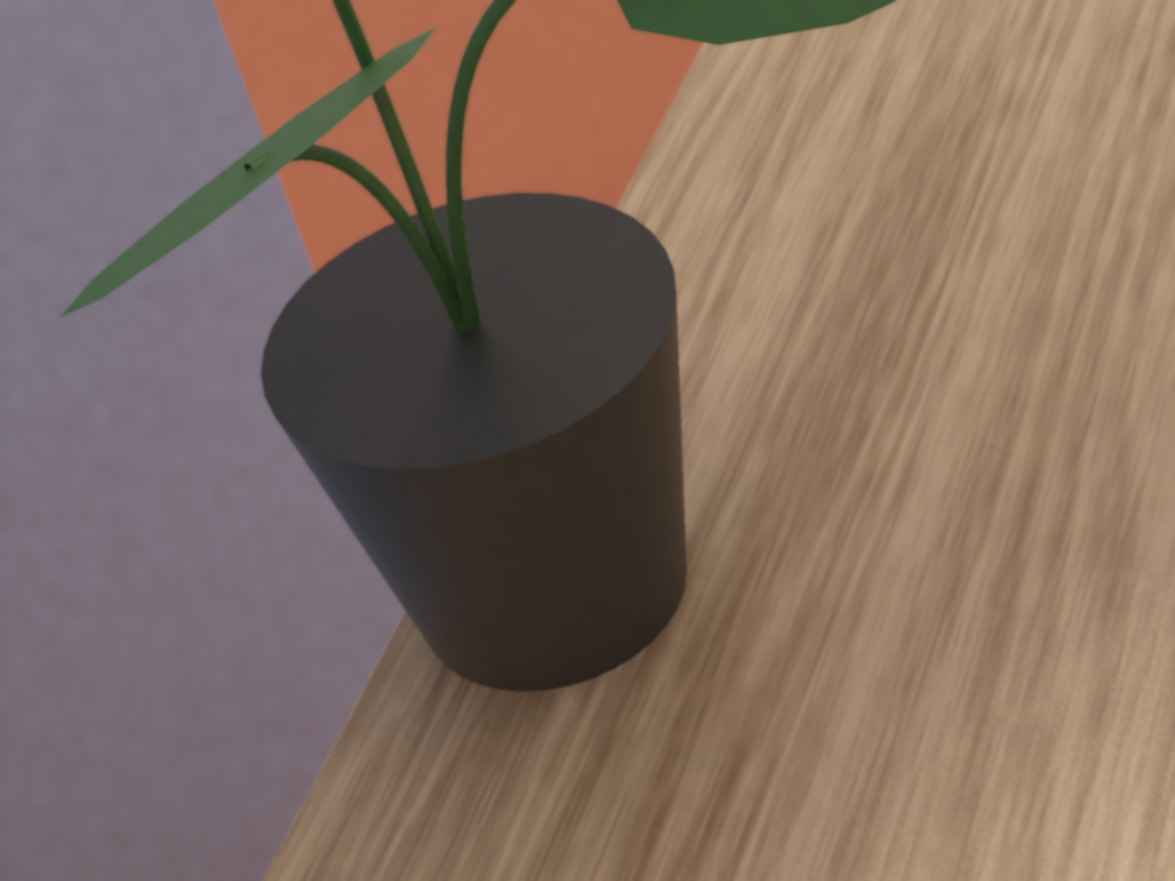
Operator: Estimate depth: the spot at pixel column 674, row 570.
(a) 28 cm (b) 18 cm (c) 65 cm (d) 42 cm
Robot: c
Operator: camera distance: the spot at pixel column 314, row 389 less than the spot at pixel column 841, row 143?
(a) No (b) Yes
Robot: b
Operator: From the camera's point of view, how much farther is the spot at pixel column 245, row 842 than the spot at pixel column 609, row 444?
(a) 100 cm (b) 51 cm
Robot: b
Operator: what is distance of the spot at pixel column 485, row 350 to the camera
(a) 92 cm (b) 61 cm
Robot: b
